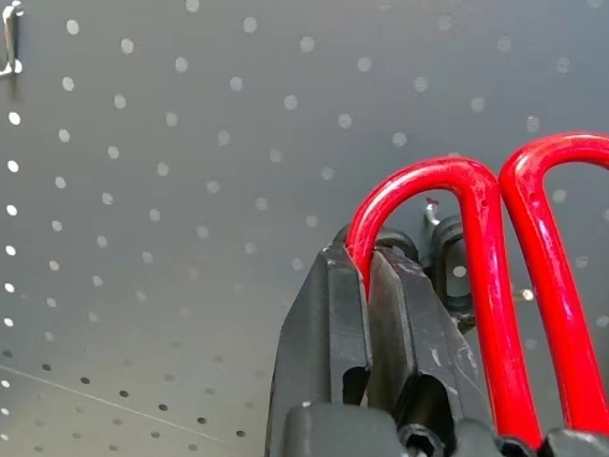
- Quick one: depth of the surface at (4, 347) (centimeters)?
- around 29.0 centimeters
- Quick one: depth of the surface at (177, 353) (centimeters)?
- around 26.8 centimeters
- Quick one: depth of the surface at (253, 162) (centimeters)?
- around 21.5 centimeters
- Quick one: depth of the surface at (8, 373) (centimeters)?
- around 29.8 centimeters
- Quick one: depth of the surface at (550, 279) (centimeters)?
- around 9.5 centimeters
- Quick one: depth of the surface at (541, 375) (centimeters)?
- around 22.9 centimeters
